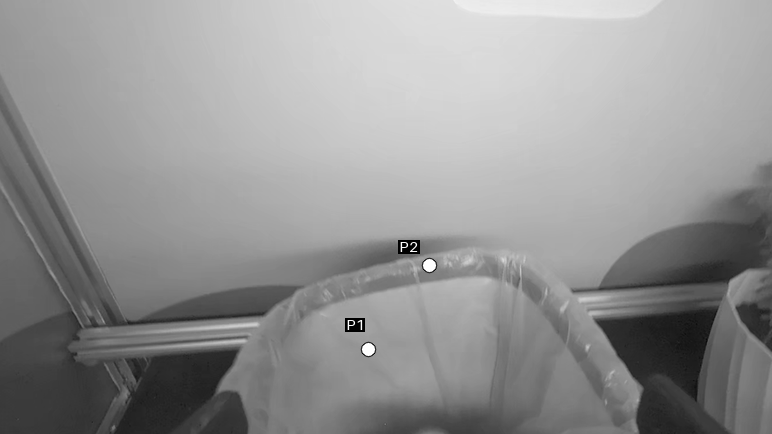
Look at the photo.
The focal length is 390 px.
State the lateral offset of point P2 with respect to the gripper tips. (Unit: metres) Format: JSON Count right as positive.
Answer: {"right_m": -0.001}
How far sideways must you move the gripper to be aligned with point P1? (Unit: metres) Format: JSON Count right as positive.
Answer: {"right_m": -0.057}
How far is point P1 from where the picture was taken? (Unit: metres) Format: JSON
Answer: {"result_m": 0.356}
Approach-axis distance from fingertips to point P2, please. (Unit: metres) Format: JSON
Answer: {"result_m": 0.213}
